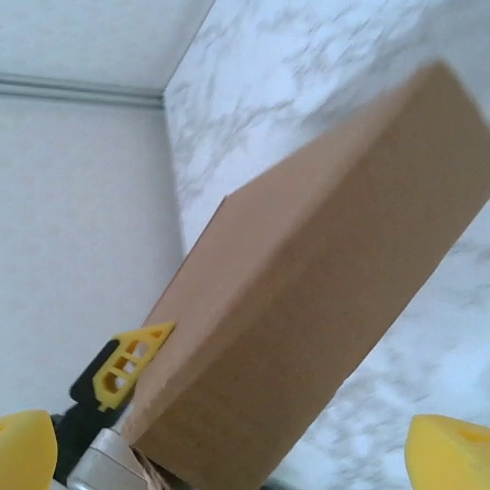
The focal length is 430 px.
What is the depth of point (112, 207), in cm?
85.7
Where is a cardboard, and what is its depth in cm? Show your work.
Location: (312, 257)
Opposite edges: (150, 458), (455, 79)
Apparent size = sqrt((455 - 150)^2 + (458 - 79)^2) = 486 px
Actual size ≈ 16.5 cm
Distance from the camera = focal length * actual size / apparent size = 430 * 16.5 / 486 = 14.6 cm
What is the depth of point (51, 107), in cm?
84.0
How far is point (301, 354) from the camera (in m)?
0.14
